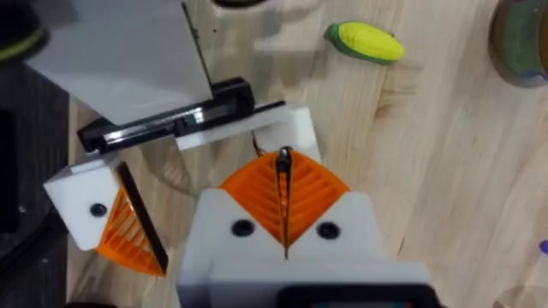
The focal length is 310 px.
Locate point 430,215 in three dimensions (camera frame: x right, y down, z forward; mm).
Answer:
(216, 94, 445)

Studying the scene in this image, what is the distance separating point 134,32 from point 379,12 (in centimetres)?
32.8

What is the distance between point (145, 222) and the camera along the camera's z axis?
0.226 metres

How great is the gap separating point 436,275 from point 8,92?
1444 millimetres

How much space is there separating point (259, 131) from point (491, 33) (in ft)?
1.156

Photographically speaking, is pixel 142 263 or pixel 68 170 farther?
pixel 142 263

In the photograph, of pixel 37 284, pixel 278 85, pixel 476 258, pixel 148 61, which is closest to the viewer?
pixel 148 61

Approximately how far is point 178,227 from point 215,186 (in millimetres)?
75

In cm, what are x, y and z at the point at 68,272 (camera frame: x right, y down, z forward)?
(-27.6, 16.2, 41.2)

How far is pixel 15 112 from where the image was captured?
1161 mm

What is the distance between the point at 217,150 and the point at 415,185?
27.2 cm

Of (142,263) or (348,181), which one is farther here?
(348,181)

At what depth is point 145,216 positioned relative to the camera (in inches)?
8.98

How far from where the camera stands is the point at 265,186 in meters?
0.157

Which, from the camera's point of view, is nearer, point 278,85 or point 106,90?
point 106,90

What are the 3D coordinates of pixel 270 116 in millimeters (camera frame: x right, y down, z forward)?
(-5, -20, 195)

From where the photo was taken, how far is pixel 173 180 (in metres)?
0.392

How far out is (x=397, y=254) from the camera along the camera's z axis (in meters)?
0.456

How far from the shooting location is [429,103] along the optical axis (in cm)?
40.0

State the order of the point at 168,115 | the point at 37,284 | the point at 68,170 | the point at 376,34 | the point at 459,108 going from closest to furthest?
the point at 168,115, the point at 68,170, the point at 376,34, the point at 459,108, the point at 37,284

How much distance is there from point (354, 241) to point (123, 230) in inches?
6.83

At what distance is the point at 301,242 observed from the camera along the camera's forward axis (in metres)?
0.119

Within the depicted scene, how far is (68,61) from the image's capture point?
0.109 m
